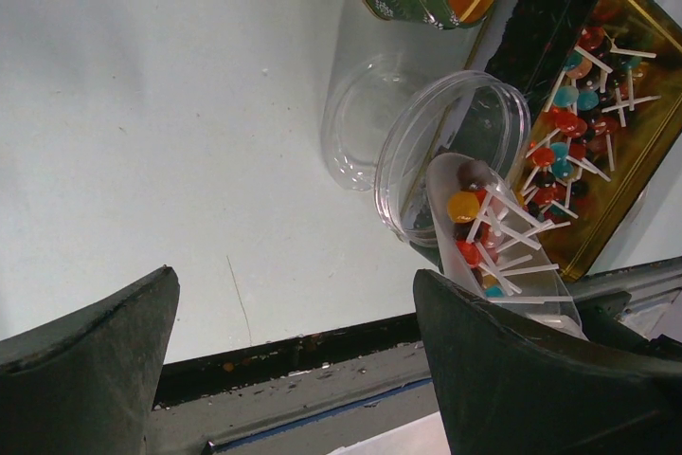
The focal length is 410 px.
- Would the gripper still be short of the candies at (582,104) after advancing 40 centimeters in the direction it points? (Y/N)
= N
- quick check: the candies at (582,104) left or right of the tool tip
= right
